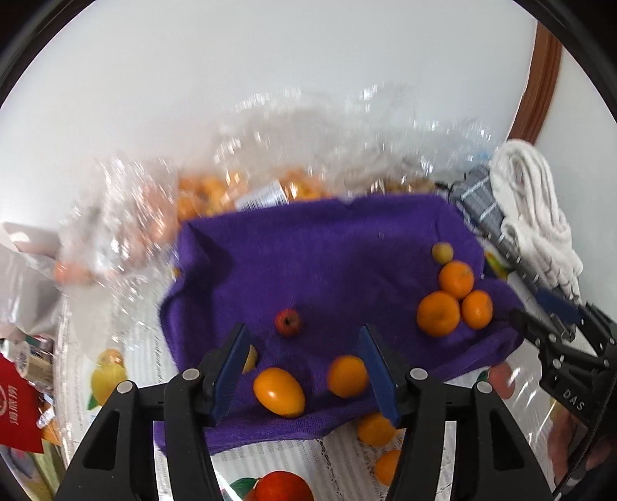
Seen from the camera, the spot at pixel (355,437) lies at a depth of 15.2 cm.
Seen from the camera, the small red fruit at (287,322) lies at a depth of 18.8 cm.
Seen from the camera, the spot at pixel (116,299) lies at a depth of 20.4 cm.
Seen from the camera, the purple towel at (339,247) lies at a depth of 25.7 cm.
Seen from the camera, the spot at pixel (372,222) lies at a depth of 27.5 cm.
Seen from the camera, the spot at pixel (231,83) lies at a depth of 21.5 cm.
